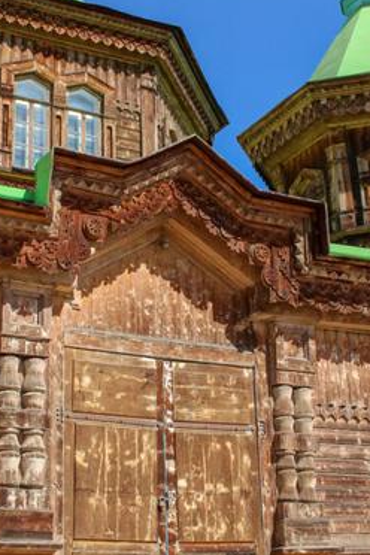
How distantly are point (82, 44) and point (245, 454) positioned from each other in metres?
7.51

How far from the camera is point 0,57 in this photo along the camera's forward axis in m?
16.0

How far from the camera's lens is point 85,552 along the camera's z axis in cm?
1115

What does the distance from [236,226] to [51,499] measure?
4111mm

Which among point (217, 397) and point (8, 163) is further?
point (8, 163)

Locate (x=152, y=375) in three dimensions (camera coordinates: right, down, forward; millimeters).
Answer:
(-374, 1134, 12171)

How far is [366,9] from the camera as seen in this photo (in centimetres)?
2088

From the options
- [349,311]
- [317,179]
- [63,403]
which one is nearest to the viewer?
[63,403]

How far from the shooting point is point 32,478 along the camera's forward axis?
10701 millimetres

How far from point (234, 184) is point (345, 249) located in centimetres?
193

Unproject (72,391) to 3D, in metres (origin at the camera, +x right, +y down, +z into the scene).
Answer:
(-1.24, 1.26, 11.53)

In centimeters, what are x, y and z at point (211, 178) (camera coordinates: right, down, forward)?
(32, -121, 1272)

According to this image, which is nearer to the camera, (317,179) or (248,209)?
(248,209)

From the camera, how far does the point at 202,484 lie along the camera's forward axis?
39.6 feet

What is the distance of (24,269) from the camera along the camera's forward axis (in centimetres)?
1125

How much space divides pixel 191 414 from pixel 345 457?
7.19 ft

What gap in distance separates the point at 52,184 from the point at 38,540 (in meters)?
3.83

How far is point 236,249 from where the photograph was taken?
1287 cm

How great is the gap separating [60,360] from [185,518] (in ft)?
7.54

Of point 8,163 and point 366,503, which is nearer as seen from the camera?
point 366,503

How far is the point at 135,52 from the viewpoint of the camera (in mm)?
16938

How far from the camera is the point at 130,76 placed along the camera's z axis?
17022mm

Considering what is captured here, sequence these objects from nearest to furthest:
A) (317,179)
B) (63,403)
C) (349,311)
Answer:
(63,403)
(349,311)
(317,179)
